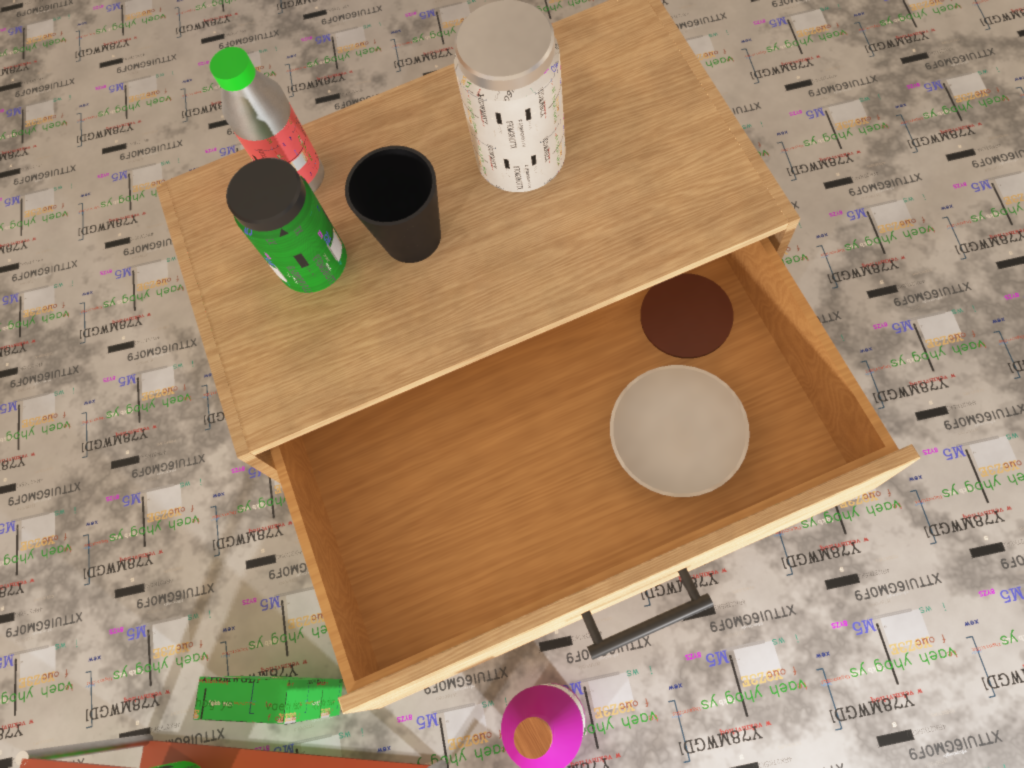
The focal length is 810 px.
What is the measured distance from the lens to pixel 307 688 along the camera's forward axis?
845 mm

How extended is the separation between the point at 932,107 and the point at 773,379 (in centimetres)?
64.4

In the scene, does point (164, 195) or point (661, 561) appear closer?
point (661, 561)

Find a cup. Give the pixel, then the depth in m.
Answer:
[396,197], 0.694 m

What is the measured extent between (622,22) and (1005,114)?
0.687m

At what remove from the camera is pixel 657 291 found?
79.9 cm

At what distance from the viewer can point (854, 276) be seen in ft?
3.516

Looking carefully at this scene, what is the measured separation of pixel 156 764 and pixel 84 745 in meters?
0.133

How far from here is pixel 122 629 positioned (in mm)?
1010

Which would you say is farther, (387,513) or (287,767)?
(287,767)

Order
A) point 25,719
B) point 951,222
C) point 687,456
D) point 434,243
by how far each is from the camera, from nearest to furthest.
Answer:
point 434,243 → point 687,456 → point 25,719 → point 951,222

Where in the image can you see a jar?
[286, 224]

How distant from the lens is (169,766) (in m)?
0.891

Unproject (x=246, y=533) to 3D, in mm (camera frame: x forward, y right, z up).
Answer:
(1035, -337, -190)

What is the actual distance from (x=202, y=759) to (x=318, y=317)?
0.584 m

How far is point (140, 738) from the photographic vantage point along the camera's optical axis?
0.937 m

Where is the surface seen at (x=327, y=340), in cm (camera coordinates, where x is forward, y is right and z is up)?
(68.4, -15.5, 3.7)

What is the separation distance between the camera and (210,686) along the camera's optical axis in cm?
79.9

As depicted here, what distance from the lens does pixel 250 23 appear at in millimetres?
1320
